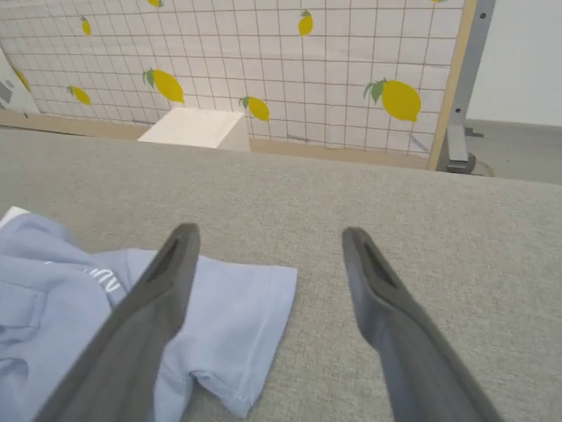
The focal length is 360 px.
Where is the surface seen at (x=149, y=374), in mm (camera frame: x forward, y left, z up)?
(70, 26, -32)

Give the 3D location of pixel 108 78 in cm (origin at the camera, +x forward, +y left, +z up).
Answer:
(98.8, 49.2, 37.9)

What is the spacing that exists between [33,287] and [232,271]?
11.9cm

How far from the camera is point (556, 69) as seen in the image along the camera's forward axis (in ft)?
2.73

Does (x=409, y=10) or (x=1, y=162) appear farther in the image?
(x=409, y=10)

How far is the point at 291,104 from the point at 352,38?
8.19 inches

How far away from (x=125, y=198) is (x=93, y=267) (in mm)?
136

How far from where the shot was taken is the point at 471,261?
26.8 centimetres

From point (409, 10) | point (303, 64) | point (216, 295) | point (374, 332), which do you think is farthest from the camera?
point (303, 64)

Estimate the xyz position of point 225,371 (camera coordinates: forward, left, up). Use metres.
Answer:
(0.193, 0.030, -0.085)

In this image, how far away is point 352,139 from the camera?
890mm

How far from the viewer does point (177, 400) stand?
18.6 centimetres

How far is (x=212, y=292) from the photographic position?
0.759 feet

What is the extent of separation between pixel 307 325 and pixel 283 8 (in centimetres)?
69.8

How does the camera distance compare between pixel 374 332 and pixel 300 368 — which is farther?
pixel 300 368

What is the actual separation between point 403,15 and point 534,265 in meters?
0.58

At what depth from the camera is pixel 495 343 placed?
22.0 cm

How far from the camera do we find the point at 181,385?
0.613 feet

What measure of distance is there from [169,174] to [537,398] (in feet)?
1.10

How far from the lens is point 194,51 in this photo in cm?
85.3

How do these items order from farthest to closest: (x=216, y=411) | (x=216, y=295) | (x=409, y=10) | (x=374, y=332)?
1. (x=409, y=10)
2. (x=216, y=295)
3. (x=216, y=411)
4. (x=374, y=332)

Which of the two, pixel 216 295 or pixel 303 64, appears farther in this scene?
pixel 303 64

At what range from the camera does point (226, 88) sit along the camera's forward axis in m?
0.90
